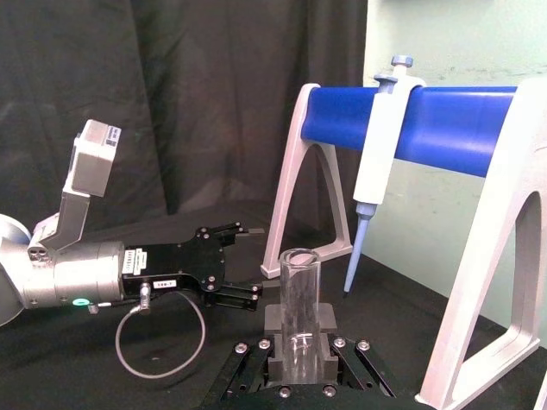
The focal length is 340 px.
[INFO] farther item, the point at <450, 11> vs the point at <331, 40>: The point at <331, 40>
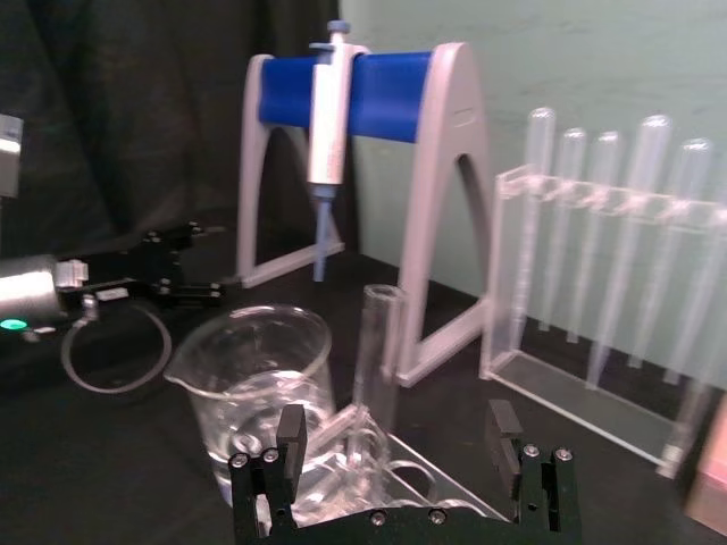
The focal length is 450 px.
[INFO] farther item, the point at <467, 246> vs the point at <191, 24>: The point at <467, 246>
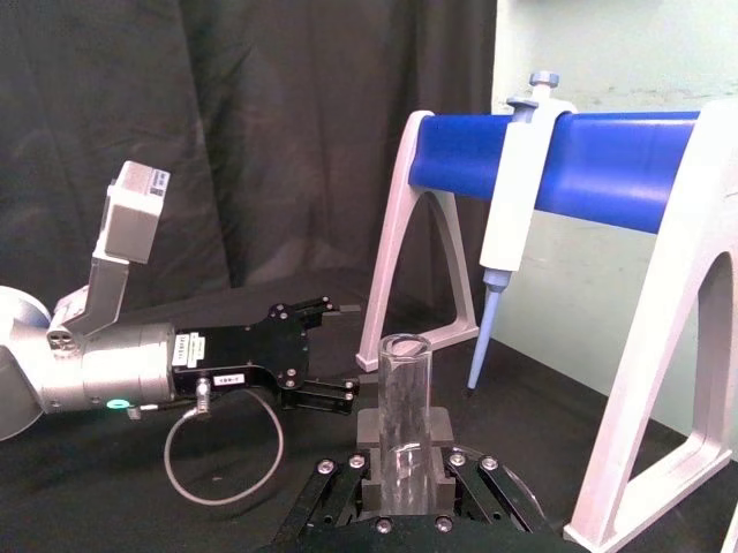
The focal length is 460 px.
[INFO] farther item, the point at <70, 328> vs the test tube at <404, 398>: The point at <70, 328>
